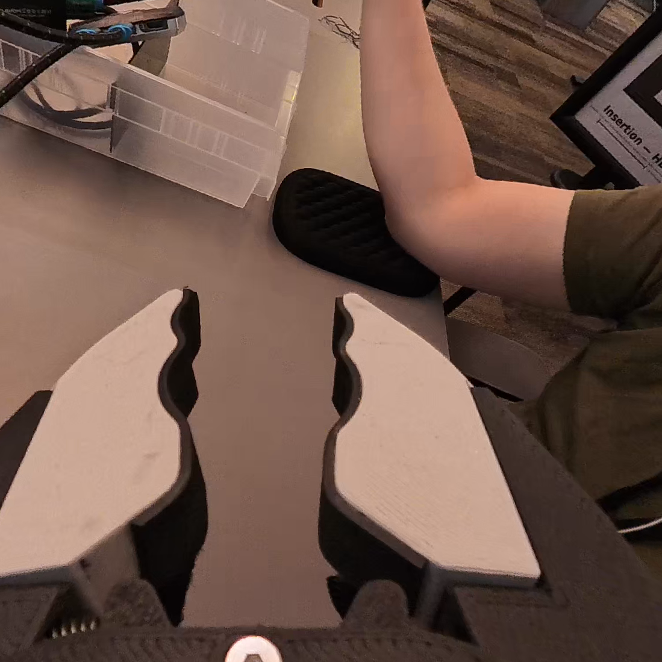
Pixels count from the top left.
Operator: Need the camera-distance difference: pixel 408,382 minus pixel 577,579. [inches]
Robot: How much farther pixel 408,382 is than pixel 577,579 from the camera: 1.2 inches.
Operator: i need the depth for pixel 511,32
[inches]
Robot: Pixel 511,32 is at a depth of 131.4 inches.
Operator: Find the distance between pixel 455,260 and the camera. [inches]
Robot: The camera sees pixel 455,260 at a depth of 18.8 inches.
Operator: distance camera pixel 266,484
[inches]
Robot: Pixel 266,484 appears at a camera distance of 13.3 inches.
